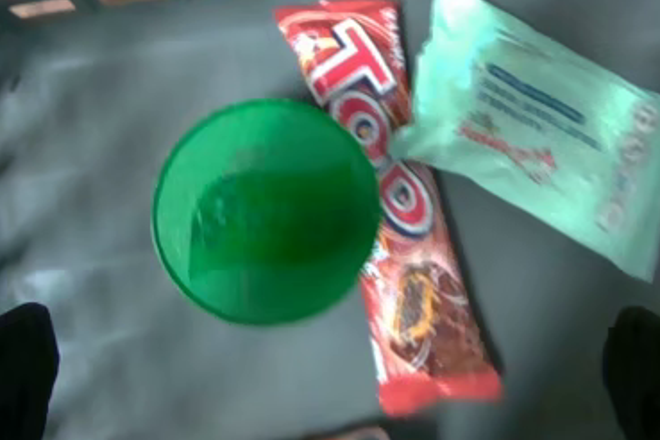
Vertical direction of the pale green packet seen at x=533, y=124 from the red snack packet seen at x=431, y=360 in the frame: up
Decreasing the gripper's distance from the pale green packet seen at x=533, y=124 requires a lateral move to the right.
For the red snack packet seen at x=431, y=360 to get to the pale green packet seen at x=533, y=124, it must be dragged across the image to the right.
